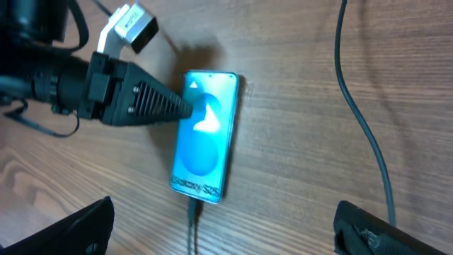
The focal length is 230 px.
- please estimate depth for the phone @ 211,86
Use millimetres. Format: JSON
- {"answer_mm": 261}
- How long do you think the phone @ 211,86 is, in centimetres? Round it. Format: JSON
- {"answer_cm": 14}
